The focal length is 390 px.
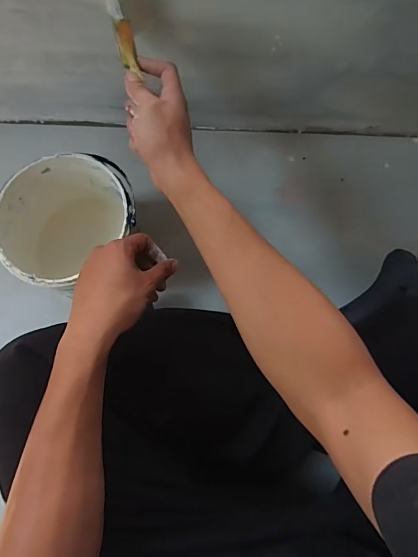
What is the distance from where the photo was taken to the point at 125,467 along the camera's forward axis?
553 mm

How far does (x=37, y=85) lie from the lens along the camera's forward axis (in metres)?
0.591

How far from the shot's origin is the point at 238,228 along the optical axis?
368 mm

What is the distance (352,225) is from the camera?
0.733 m

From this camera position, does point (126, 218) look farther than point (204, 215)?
Yes

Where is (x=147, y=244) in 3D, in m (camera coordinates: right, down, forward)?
(-0.072, -0.042, 0.444)

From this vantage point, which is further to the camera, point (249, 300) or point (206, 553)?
point (206, 553)

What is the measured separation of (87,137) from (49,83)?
0.153 meters

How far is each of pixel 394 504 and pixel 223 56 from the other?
572mm

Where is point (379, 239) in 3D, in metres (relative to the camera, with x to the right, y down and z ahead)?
(0.308, -0.077, 0.731)

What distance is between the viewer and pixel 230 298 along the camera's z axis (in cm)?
38.5

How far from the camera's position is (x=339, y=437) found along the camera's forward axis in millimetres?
335

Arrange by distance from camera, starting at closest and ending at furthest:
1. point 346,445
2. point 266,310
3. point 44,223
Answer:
point 346,445 < point 266,310 < point 44,223

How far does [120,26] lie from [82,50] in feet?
0.538

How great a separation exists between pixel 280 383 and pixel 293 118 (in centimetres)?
51.2

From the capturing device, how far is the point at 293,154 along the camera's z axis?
728 mm

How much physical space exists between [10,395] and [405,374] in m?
0.448

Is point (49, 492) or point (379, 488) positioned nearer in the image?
point (379, 488)

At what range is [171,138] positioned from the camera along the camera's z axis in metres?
0.364

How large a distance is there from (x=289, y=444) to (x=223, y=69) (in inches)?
22.15

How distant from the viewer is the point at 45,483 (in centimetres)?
35.8

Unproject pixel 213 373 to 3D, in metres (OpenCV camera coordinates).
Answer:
(0.003, 0.133, 0.604)

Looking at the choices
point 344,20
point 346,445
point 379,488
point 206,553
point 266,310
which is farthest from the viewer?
point 206,553
